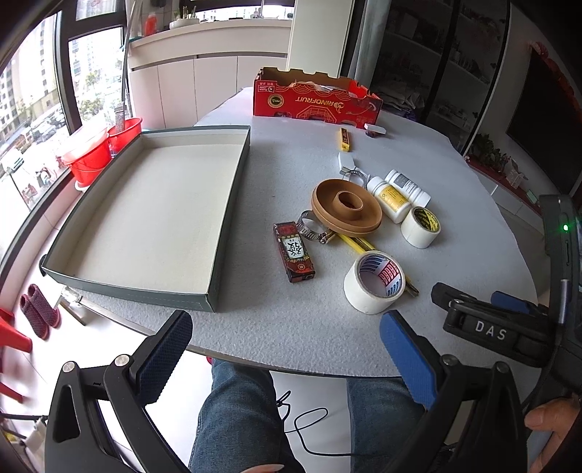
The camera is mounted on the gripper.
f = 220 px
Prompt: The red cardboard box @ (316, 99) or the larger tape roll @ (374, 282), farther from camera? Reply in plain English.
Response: Out of the red cardboard box @ (316, 99) and the larger tape roll @ (374, 282), the one further from the camera is the red cardboard box.

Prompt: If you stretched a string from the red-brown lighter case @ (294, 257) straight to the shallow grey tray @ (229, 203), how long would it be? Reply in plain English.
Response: The 3D distance between the red-brown lighter case @ (294, 257) and the shallow grey tray @ (229, 203) comes to 3.3 inches.

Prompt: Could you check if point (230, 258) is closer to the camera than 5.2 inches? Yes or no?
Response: no

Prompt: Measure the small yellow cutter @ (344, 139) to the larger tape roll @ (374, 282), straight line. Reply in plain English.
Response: A straight line from the small yellow cutter @ (344, 139) to the larger tape roll @ (374, 282) would be 11.8 inches long.

